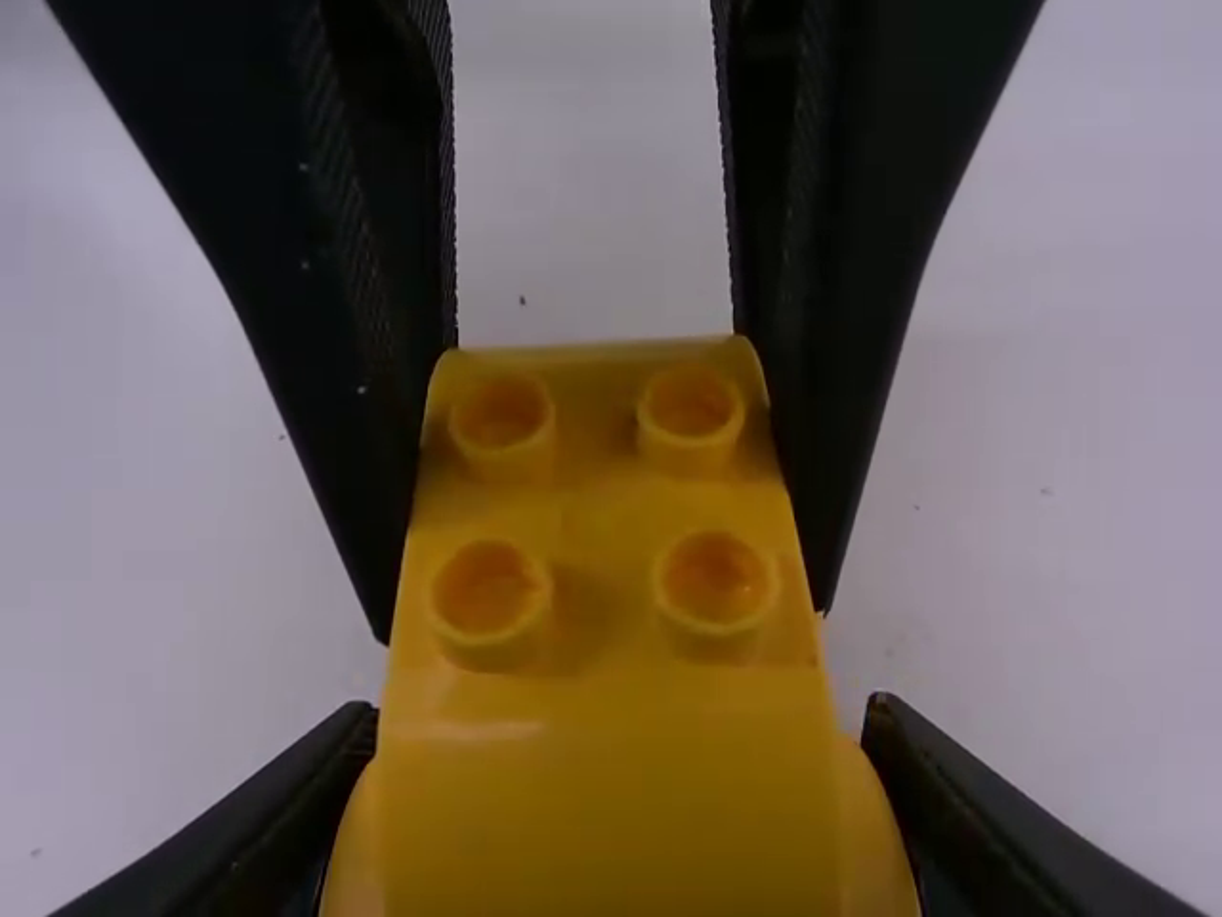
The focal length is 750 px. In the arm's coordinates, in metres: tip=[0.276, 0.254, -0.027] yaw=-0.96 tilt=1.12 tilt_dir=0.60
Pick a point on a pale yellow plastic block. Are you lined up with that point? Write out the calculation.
Pale yellow plastic block: pixel (608, 740)
Going straight down, the gripper lands at: (618, 741)
Offset right in the image ~ -0.001 m
Offset up in the image ~ -0.012 m
Image right, in the arm's axes = (cos(yaw), sin(yaw)) = (cos(-0.96), sin(-0.96)) = (0.574, -0.819)
Image up, in the arm's axes = (-sin(yaw), cos(yaw)) = (0.819, 0.574)
Move = offset right * image right + offset up * image up = -0.001 * (0.574, -0.819) + (-0.012) * (0.819, 0.574) = (-0.010, -0.006) m
New position = tip + move = (0.276, 0.254) + (-0.010, -0.006) = (0.266, 0.248) m
Distance to move = sqrt((-0.010)**2 + (-0.006)**2) = 0.012 m
Lined up (within 0.02 m)? 0.012 < 0.02, so yes
